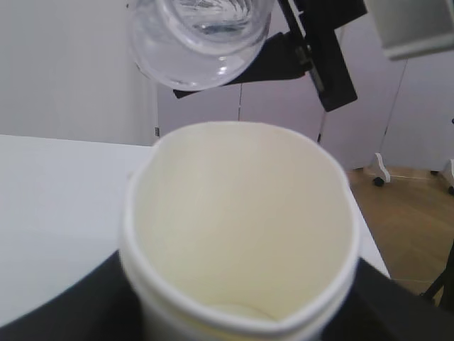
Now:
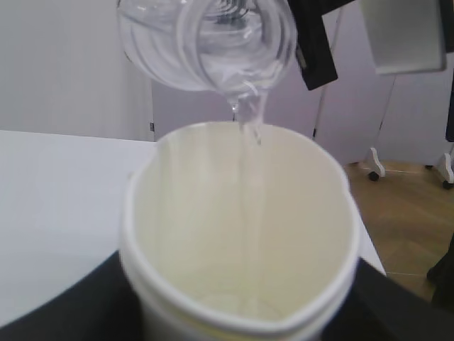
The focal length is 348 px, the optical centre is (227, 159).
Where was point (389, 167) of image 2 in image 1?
[395, 172]
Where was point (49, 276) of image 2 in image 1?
[52, 279]
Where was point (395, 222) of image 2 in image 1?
[400, 227]
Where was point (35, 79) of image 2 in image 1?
[41, 85]
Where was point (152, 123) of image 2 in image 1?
[157, 128]
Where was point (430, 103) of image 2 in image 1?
[435, 108]
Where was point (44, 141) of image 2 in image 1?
[49, 145]
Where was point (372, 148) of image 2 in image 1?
[377, 153]
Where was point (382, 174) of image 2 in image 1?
[387, 180]
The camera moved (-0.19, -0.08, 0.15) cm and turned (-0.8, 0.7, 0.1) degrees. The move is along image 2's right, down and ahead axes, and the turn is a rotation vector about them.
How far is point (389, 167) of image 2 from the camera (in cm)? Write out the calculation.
Same point in image 1: (395, 172)
Lens distortion: small
With the camera's turn undone = (395, 172) rotated by (0.8, -0.7, -0.1) degrees = (390, 167)
Disparity in x = 390 − 389 = 1 px, too small to triangulate
Estimated depth ≈ 193.9 cm
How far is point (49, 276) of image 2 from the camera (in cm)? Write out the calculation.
Same point in image 1: (52, 279)
Lens distortion: small
With the camera's turn undone = (52, 279) rotated by (0.8, -0.7, -0.1) degrees = (48, 275)
Disparity in x = 48 − 49 = -1 px, too small to triangulate
Estimated depth ≈ 29.9 cm
